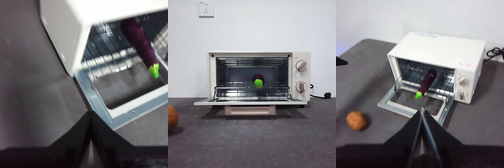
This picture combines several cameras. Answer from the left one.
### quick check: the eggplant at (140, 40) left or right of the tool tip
right

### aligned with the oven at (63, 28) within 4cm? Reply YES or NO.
NO

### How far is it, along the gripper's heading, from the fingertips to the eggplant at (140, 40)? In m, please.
0.280

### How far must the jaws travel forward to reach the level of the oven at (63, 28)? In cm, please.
22.5

